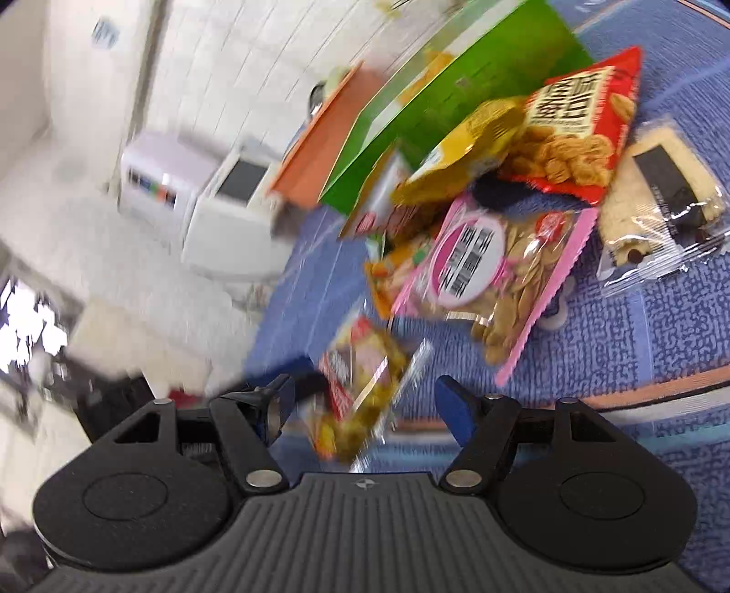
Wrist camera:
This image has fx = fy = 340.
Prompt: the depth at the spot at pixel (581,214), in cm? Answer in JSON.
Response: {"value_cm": 12.1}

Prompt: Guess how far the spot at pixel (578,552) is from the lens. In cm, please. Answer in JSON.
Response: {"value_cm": 3.2}

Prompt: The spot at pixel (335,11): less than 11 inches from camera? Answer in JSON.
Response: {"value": false}

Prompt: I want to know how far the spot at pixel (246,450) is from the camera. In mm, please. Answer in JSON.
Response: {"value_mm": 64}

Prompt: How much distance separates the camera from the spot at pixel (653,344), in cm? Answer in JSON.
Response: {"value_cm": 8.5}

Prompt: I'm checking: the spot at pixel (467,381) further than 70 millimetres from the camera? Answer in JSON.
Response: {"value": true}

